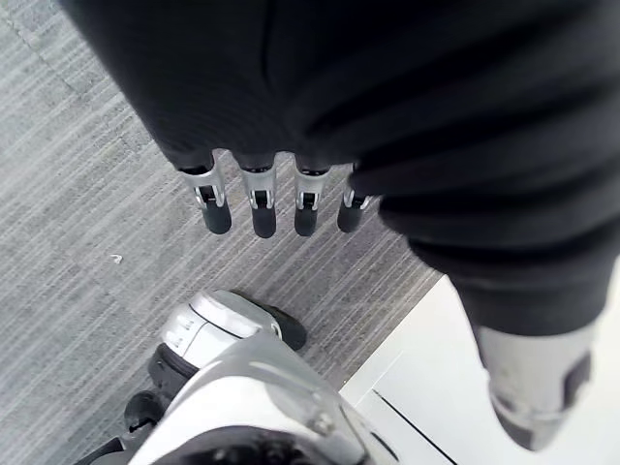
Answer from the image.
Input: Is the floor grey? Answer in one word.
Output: Yes
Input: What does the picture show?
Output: A black robotic hand is seen close up over a grey streaked floor, with white and black robot parts below and a white surface at the lower right.
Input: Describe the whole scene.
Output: A black robotic hand with silver and dark-tipped fingers fills the top and right of the view, above a grey floor with a streaked pattern. Below it is a white, silver and black mechanical part that looks like a robot's foot or leg. A plain white surface with a dark line on it is at the lower right.
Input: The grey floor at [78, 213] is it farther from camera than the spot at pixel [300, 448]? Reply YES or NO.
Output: YES
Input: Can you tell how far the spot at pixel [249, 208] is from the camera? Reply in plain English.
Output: The camera is 61.1 centimeters from the spot at pixel [249, 208].
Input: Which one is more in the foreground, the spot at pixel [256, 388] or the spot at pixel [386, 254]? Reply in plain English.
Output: The spot at pixel [256, 388], it seems.
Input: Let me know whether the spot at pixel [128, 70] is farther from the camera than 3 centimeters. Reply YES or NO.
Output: YES
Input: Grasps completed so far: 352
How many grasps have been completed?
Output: 352 grasps have been completed.
